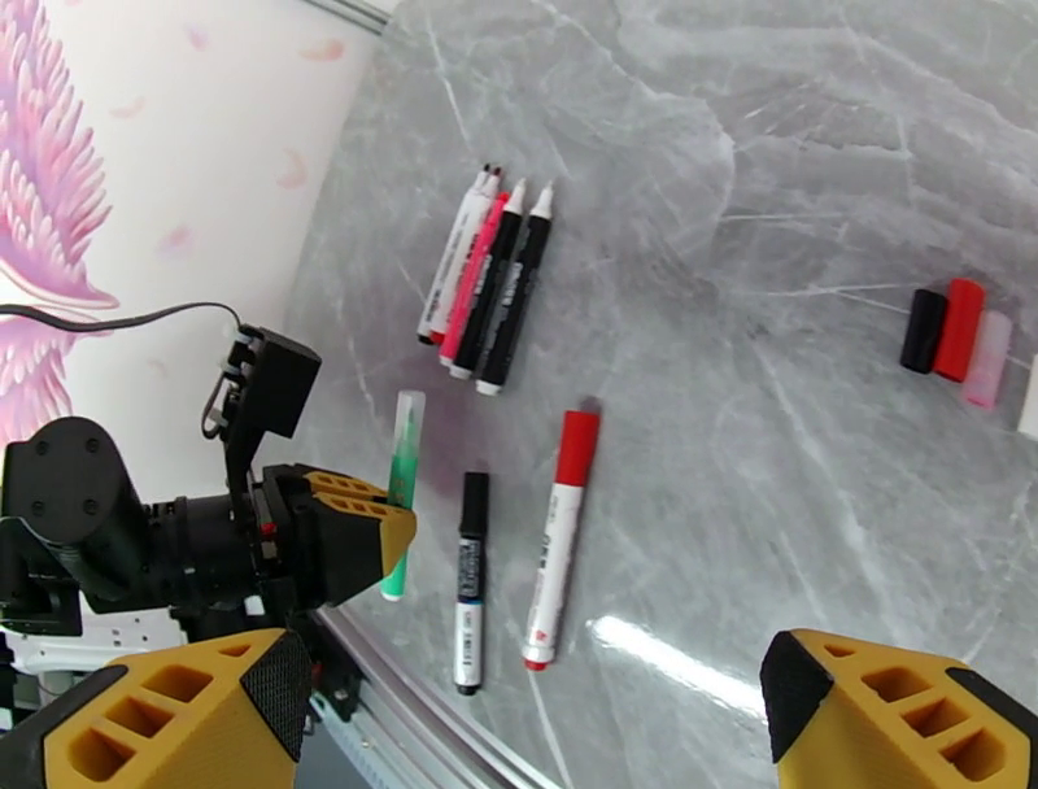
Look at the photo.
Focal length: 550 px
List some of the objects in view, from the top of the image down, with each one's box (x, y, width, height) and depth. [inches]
1. white pen: [416, 164, 74, 180], 14.7 in
2. white pen: [426, 167, 75, 178], 14.2 in
3. black pen: [450, 179, 75, 201], 13.8 in
4. black pen: [476, 182, 78, 214], 12.8 in
5. pink pen: [440, 192, 70, 175], 14.1 in
6. red pen cap: [934, 279, 51, 104], 6.0 in
7. black pen cap: [900, 289, 48, 85], 6.5 in
8. pink pen cap: [963, 310, 49, 100], 5.9 in
9. red pen cap: [554, 410, 47, 78], 11.0 in
10. red and white marker: [523, 411, 78, 260], 11.0 in
11. black pen cap: [459, 472, 30, 65], 12.9 in
12. black pen: [453, 472, 36, 224], 12.2 in

